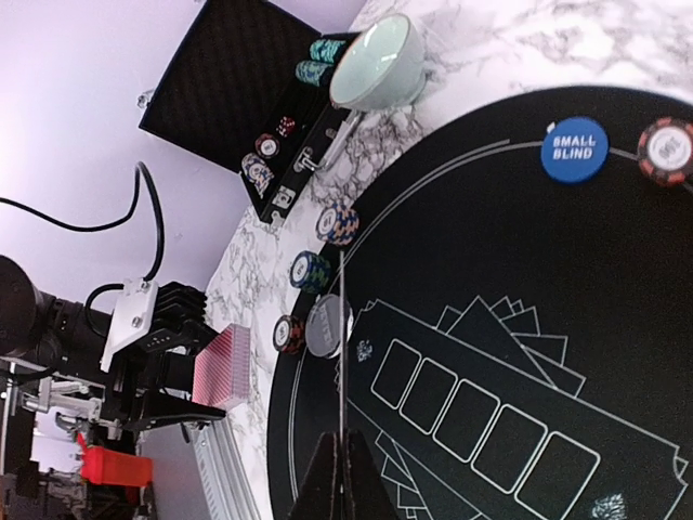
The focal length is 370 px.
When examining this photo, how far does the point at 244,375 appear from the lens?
269 millimetres

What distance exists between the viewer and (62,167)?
543 mm

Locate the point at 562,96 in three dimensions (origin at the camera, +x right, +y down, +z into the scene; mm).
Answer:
(162, -116, 219)

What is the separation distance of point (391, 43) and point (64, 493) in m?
3.467

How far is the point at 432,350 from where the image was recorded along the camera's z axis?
0.819 ft

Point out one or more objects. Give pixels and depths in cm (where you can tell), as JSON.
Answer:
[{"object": "open black case", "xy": [244, 81], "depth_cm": 59.0}, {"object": "teal bowl", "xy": [376, 62], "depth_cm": 38.0}, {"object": "single card", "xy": [342, 356]}, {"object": "blue disc", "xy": [575, 151], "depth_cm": 20.0}]

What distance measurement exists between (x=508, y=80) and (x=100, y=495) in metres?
3.413

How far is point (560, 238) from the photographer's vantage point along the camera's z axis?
19.9 centimetres

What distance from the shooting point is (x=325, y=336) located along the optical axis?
13.27 inches

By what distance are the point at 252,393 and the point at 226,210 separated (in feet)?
1.296

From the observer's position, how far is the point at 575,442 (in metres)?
0.152

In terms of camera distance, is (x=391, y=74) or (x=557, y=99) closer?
(x=557, y=99)

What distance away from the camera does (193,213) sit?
2.254 ft

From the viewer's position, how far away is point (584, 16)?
215 millimetres

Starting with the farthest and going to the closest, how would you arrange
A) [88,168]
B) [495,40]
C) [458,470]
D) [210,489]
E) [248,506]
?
1. [88,168]
2. [210,489]
3. [248,506]
4. [495,40]
5. [458,470]

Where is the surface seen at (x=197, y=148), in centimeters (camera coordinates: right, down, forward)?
(-25.1, -19.4, 61.8)

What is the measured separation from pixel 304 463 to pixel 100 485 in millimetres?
3137

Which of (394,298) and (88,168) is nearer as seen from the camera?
(394,298)
